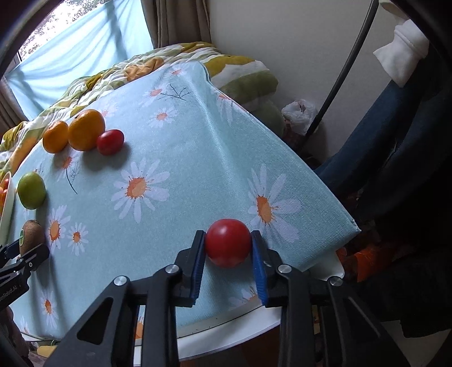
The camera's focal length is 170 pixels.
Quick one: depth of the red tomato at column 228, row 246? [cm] 10.0
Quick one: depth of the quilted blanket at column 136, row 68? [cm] 59.6
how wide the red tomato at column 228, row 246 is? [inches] 1.2
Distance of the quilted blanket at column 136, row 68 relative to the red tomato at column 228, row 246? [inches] 36.3
